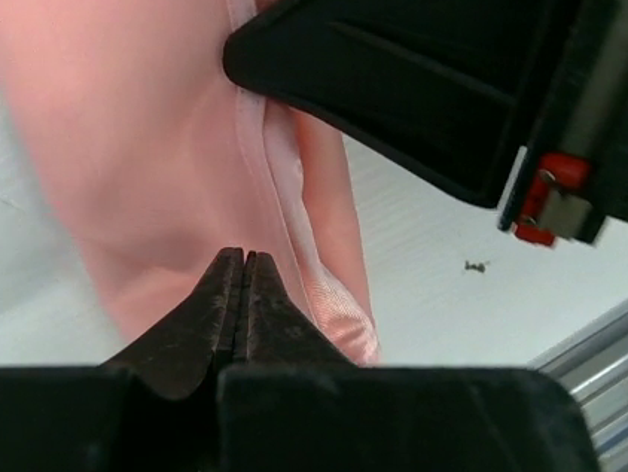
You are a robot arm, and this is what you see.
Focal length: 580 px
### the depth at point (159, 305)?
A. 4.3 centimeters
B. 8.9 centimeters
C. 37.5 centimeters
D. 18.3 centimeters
D.

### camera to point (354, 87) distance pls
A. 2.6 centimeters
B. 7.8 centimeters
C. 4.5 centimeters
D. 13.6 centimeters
D.

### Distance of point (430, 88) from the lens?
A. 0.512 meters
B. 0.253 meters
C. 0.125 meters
C.

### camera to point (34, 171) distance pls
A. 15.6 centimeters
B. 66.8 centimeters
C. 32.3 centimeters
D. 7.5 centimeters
A.

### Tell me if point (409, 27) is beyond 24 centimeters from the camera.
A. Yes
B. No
B.

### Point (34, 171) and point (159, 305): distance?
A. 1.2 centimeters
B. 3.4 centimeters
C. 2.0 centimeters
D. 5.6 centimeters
D.

